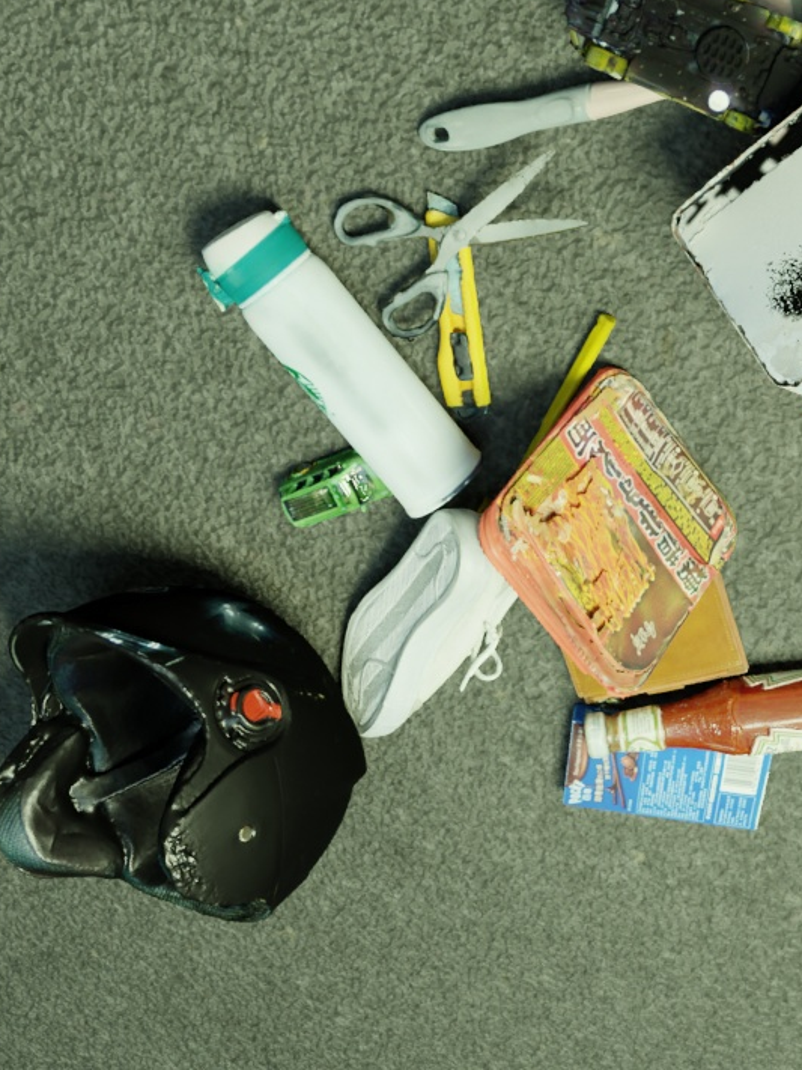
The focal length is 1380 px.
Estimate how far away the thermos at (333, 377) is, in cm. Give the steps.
Edges: (228, 230), (449, 501)
True span parallel to the image plane ≈ 23.4 cm
Span in the image = √((449 - 228)² + (501 - 230)²) = 350 px
Distance from the camera = focal length · true span / span in the image = 1380 · 23.4 / 350 = 92.3 cm
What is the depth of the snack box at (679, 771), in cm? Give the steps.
Edges: (567, 754), (767, 783)
True span parallel to the image plane ≈ 16.0 cm
Span in the image = √((767 - 567)² + (783 - 754)²) = 202 px
Distance from the camera = focal length · true span / span in the image = 1380 · 16.0 / 202 = 109.3 cm
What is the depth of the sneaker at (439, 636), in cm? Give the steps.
Edges: (341, 685), (515, 593)
True span parallel to the image plane ≈ 14.5 cm
Span in the image = √((515 - 341)² + (685 - 593)²) = 197 px
Distance from the camera = focal length · true span / span in the image = 1380 · 14.5 / 197 = 101.6 cm
